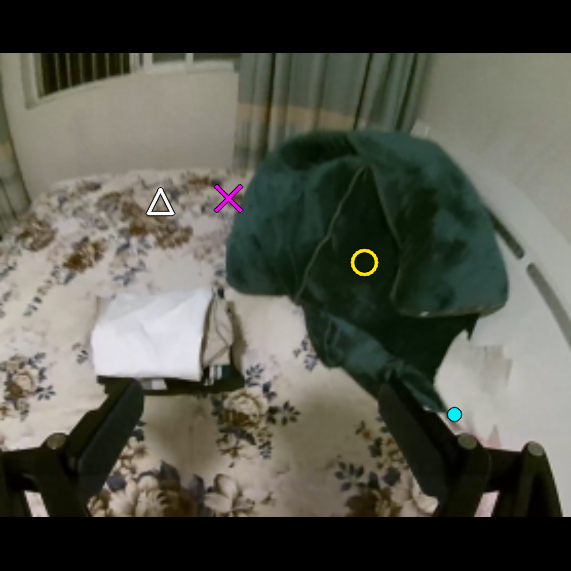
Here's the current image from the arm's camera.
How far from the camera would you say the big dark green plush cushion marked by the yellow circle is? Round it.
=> 29 inches
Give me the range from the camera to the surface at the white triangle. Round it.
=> 42 inches
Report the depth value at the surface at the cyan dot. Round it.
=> 23 inches
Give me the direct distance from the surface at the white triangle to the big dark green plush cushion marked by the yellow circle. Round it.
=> 34 inches
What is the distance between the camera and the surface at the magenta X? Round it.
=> 44 inches
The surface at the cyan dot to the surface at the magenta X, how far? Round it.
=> 44 inches
